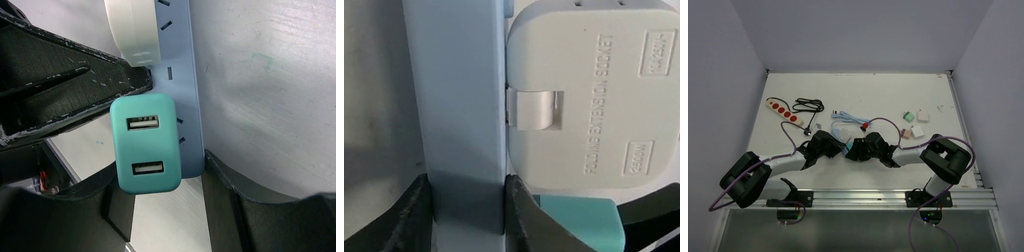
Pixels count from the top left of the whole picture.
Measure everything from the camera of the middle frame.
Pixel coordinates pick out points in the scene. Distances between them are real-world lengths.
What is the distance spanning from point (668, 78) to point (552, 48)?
0.039 metres

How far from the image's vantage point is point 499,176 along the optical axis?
0.434 feet

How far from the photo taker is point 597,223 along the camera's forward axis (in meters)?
0.152

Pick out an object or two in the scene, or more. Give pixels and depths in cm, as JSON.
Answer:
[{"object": "white folding socket adapter", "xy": [596, 104], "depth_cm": 12.9}]

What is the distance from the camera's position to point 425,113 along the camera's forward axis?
12.1 cm

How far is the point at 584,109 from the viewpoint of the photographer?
129 millimetres

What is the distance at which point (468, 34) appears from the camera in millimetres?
110

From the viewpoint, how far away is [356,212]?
0.146 m

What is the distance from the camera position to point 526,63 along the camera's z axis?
12.0 cm

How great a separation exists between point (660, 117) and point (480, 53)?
0.065 metres

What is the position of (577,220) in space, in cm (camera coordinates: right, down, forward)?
(2.5, 3.7, 15.3)

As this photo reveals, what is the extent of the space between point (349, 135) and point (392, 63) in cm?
2.9

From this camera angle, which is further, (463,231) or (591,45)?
(463,231)

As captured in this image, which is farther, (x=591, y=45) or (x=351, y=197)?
(x=351, y=197)

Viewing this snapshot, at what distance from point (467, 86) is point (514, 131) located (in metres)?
0.025

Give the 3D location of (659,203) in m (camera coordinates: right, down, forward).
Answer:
(0.080, 0.042, 0.213)

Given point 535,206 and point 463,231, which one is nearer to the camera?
point 535,206

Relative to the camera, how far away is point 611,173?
5.57 inches
